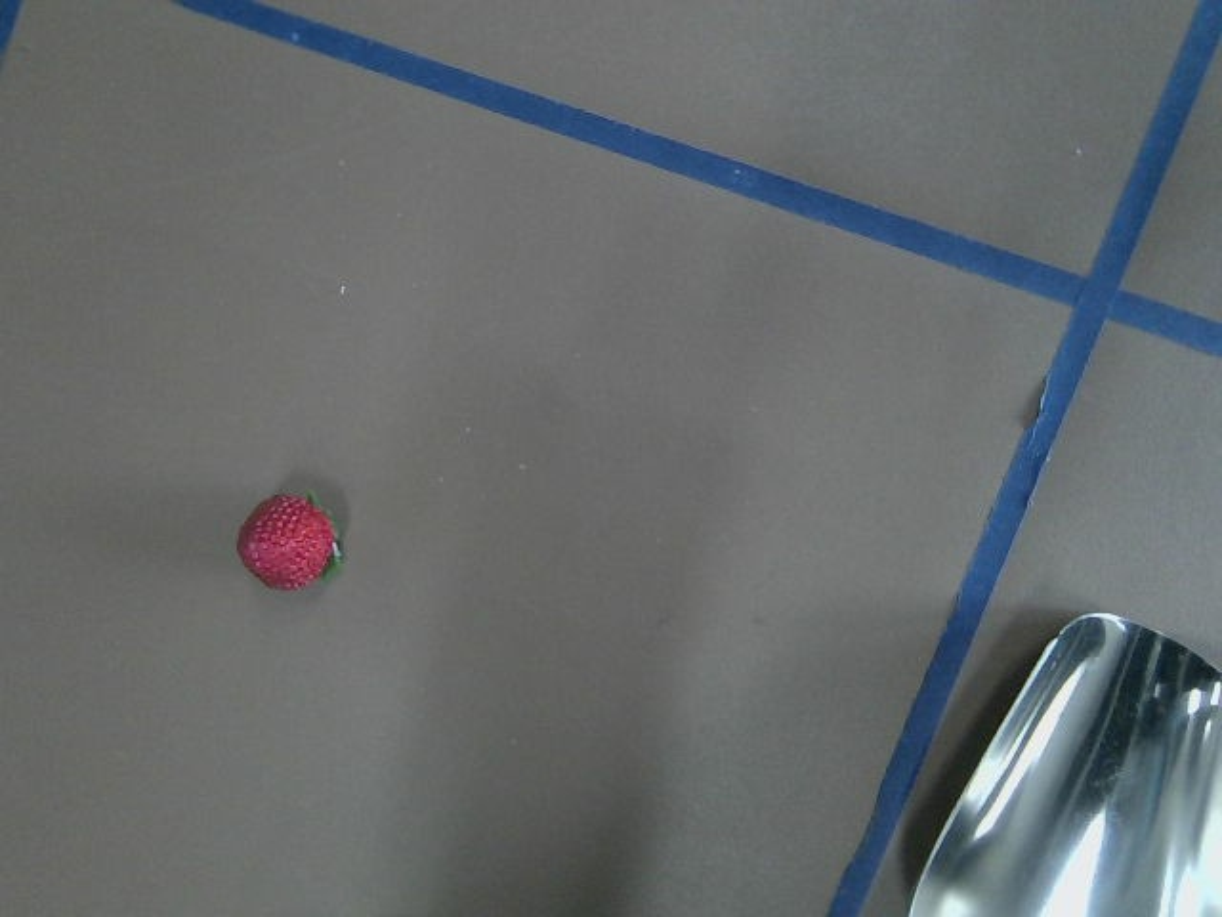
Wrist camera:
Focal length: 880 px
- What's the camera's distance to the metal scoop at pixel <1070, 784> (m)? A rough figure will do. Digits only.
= 0.28
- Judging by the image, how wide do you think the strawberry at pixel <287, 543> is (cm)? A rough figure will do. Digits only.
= 3
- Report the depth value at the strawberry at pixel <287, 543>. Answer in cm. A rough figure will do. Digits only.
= 29
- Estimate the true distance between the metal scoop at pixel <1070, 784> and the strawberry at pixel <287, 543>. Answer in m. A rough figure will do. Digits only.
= 0.26
